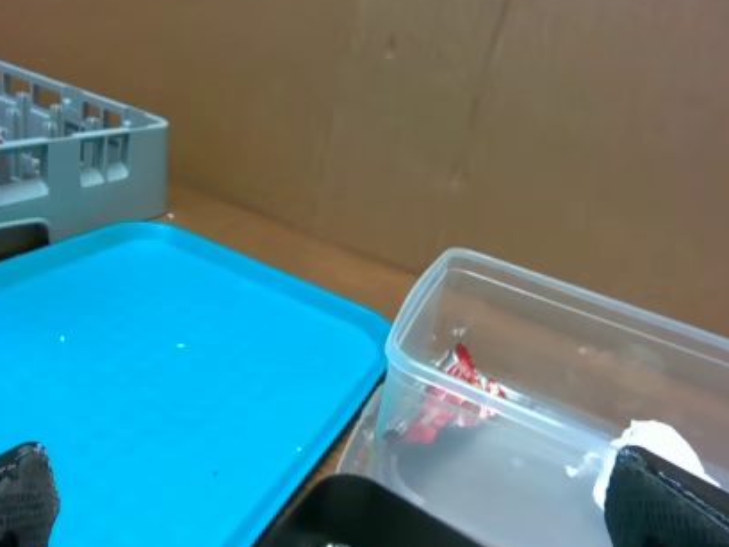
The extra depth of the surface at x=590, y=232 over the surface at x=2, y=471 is 498 mm.
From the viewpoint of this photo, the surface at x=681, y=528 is 79 mm away.
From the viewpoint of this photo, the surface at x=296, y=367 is 437 mm away.
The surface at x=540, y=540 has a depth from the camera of 305 mm.
